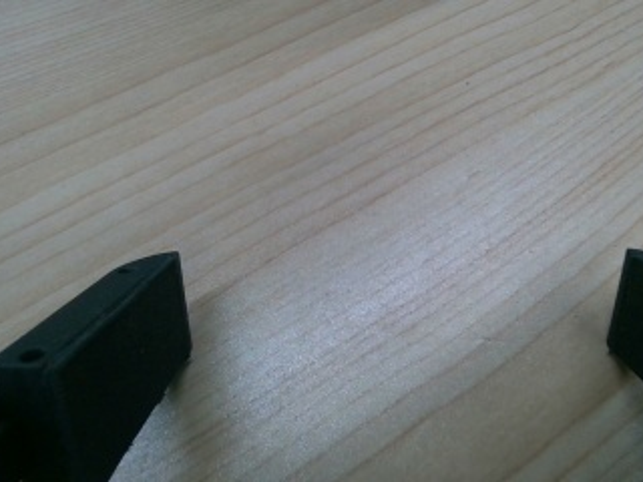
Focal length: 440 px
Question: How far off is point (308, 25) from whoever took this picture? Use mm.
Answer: I'd estimate 154 mm.

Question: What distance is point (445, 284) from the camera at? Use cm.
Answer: The camera is 11.2 cm from point (445, 284).

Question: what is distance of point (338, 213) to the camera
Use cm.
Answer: Maybe 12.3 cm.

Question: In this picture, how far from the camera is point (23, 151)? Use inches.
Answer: Somewhere near 5.5 in.

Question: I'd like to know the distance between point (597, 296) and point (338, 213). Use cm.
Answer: I'd say 7.1 cm.

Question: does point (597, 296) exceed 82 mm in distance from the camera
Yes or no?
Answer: Yes.

